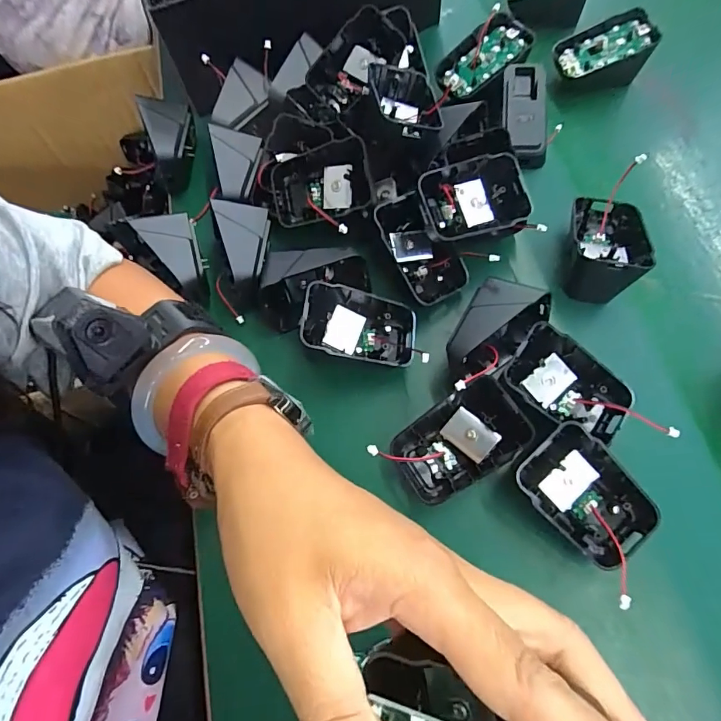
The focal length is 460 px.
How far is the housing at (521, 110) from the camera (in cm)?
33.2
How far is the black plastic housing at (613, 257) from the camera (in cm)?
29.4
